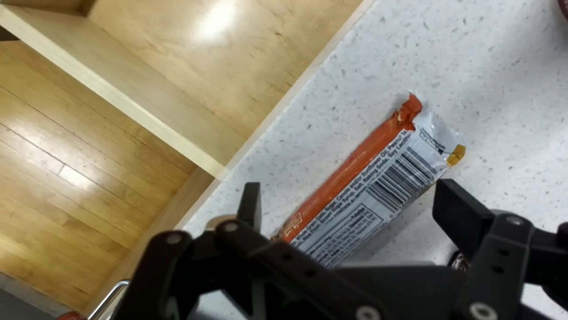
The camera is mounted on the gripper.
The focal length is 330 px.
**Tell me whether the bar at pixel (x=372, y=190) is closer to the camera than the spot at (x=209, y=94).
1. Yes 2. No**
1. Yes

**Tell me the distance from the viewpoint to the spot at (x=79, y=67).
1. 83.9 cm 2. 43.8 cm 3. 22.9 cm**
3. 22.9 cm

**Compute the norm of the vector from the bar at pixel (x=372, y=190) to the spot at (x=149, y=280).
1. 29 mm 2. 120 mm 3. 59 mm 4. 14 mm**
2. 120 mm

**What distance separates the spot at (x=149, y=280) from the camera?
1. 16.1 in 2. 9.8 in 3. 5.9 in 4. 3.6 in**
4. 3.6 in

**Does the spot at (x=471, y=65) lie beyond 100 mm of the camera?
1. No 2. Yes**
2. Yes

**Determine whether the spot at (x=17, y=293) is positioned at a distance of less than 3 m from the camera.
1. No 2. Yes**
2. Yes

